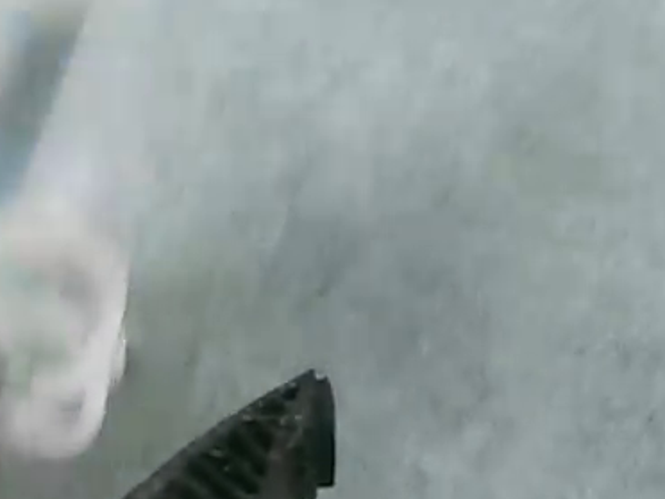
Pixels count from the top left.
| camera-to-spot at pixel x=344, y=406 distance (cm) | 31.2 |
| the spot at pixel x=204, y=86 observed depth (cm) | 33.2 |
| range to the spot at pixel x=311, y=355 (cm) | 31.5 |
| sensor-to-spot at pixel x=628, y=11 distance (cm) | 34.9 |
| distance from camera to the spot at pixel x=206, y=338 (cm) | 31.4 |
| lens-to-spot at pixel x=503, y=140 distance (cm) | 33.5 |
